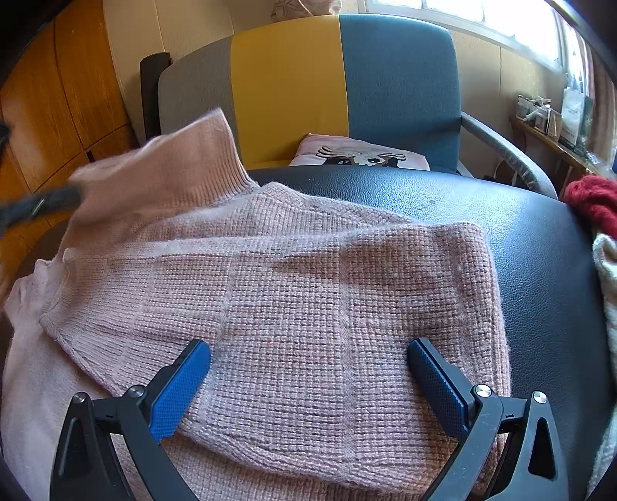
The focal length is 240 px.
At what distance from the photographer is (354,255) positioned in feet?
0.465

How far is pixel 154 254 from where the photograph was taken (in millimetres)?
166

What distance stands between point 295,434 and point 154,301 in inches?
4.95

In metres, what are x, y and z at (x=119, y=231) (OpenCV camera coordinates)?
(-0.200, -0.041, 0.193)

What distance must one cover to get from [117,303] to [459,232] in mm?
251

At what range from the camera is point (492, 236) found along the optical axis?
0.566 feet

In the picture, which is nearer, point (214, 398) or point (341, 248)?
point (214, 398)

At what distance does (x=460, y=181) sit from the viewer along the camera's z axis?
0.239 meters

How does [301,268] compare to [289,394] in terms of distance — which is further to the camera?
[301,268]

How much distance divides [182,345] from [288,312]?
6.6 cm

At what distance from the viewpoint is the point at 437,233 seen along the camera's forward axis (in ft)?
0.438

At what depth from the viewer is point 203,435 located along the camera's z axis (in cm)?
8.4

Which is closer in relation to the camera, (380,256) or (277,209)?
(380,256)

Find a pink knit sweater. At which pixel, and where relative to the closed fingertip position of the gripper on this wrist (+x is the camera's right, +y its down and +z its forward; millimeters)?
(309, 301), offset (0, -19, 0)

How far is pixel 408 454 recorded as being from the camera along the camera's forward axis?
71mm

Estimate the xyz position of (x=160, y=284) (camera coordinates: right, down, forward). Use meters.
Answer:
(-0.106, 0.012, 0.149)

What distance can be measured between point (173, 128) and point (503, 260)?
3.801 feet

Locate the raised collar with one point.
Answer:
(185,162)

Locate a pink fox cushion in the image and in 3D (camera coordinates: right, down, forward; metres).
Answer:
[359, 154], at (0.149, -0.327, 0.615)

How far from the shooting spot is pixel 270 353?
11.3cm
